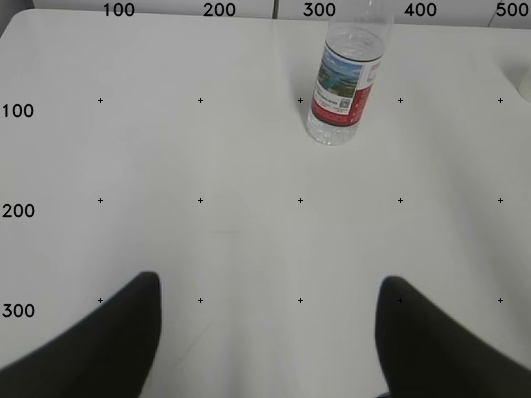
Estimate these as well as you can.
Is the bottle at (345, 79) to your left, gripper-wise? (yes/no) No
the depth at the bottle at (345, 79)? Approximately 0.416 m
